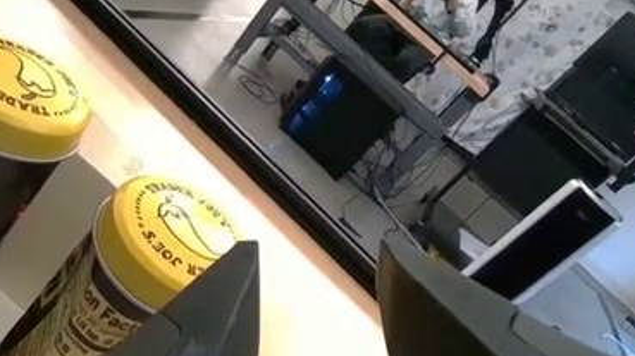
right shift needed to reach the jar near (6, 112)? No.
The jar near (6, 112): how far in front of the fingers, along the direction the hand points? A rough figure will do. Approx. 6 centimeters.
